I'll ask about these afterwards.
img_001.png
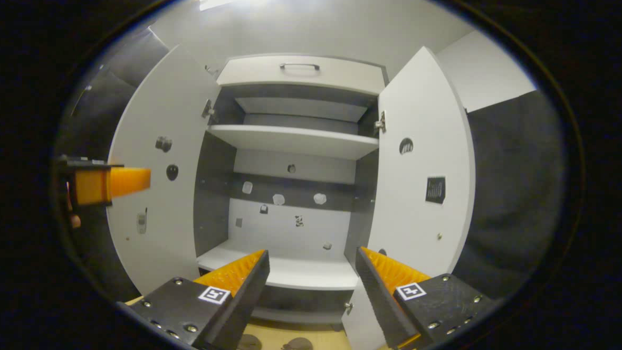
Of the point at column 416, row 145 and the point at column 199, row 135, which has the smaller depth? Closer: the point at column 416, row 145
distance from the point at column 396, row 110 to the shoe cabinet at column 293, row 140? About 29.7 cm, straight-line.
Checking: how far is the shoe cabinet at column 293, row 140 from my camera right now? About 48.7 cm.
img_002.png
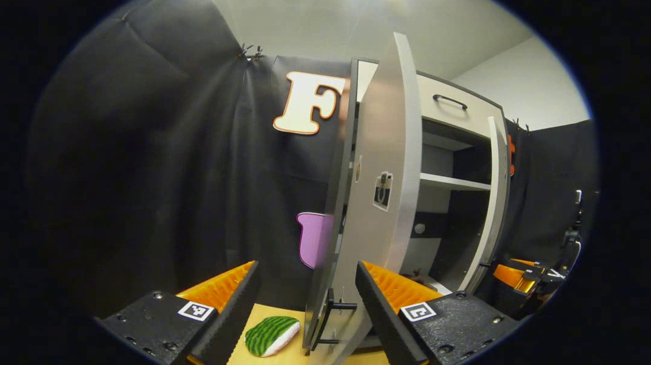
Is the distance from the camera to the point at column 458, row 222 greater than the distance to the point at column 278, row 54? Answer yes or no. No.
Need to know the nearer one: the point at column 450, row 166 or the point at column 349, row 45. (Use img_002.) Closer: the point at column 450, row 166
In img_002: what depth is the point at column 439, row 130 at It's about 49.8 cm away.
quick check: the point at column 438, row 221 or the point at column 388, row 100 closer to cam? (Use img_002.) The point at column 388, row 100 is closer to the camera.
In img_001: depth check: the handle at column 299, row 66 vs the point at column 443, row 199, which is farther The handle at column 299, row 66 is more distant.
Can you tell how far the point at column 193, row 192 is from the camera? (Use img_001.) It's about 38.9 cm away.
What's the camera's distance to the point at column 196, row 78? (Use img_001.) That's 28.8 cm.
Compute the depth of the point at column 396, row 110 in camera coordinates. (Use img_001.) 32.6 cm from the camera.
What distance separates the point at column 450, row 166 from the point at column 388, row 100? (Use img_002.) Straight line: 70.5 cm.
